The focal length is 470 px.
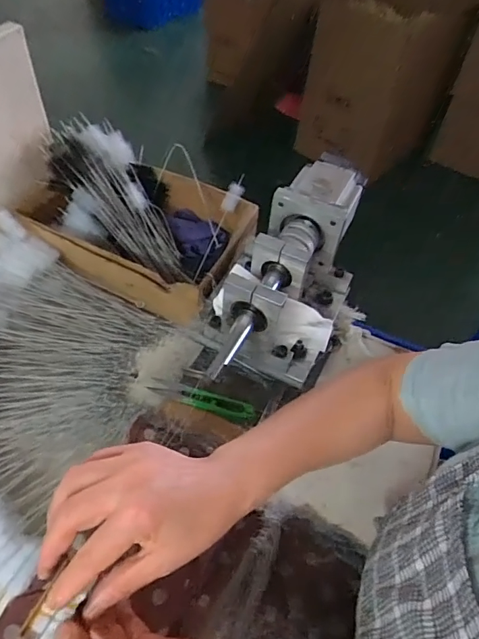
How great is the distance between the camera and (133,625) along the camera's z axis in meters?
0.324

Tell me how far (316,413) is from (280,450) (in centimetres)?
5.3

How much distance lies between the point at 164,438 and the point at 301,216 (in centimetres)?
28.4

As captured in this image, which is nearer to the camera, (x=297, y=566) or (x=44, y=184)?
(x=297, y=566)

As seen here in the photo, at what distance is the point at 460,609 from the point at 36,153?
657 mm

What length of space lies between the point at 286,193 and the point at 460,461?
33.9cm

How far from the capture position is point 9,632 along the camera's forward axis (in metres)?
0.356

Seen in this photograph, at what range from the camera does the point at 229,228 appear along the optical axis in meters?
0.711

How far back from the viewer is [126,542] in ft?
0.929

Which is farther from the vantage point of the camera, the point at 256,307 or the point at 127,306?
the point at 127,306

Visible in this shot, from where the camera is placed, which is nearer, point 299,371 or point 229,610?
point 229,610

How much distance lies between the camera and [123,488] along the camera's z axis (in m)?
0.291

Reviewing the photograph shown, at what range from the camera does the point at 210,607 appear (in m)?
0.425

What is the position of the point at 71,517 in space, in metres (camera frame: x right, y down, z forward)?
(-0.104, 0.123, 0.293)

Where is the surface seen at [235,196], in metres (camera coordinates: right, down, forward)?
(-0.005, -0.169, 0.651)

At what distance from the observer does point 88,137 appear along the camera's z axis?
646mm

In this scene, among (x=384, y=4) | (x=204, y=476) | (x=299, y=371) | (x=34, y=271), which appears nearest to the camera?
(x=204, y=476)

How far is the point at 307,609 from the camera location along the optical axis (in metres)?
0.427

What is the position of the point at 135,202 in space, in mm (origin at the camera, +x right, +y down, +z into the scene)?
(-142, -161, 647)

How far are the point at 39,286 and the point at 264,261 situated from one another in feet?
0.942

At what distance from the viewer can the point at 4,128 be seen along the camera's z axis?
576 millimetres

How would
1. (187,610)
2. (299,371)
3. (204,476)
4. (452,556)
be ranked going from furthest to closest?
1. (299,371)
2. (187,610)
3. (204,476)
4. (452,556)

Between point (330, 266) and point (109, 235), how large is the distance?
0.989ft
